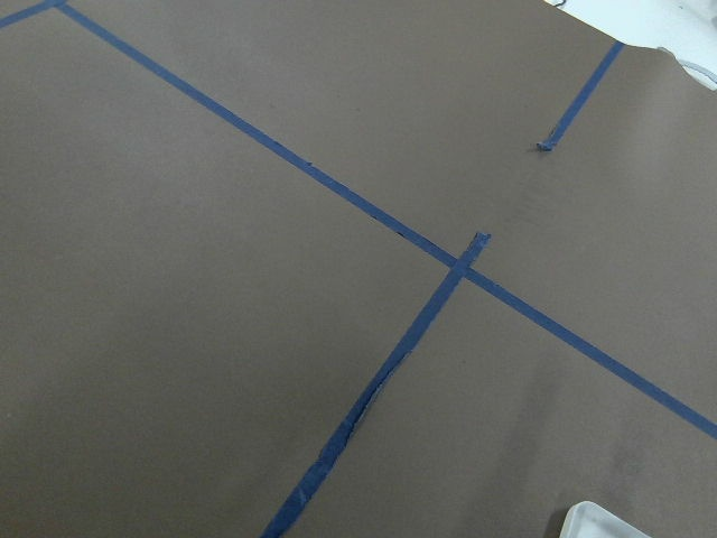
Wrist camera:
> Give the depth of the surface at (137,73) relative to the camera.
About 40.9 centimeters from the camera.
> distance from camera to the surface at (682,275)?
The surface at (682,275) sits about 39.9 centimeters away.
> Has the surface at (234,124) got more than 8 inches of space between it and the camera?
yep
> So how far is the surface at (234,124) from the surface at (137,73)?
They're about 9.1 centimeters apart.
